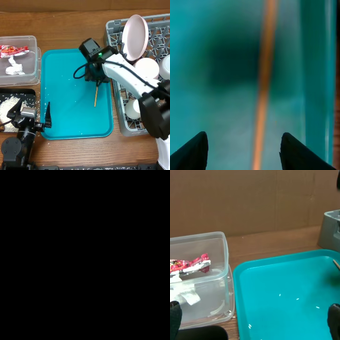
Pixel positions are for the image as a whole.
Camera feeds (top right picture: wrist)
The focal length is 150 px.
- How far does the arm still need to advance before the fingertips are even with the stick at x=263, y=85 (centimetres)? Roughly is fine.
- About 4 cm.
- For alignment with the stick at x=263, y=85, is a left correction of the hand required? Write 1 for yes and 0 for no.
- 0
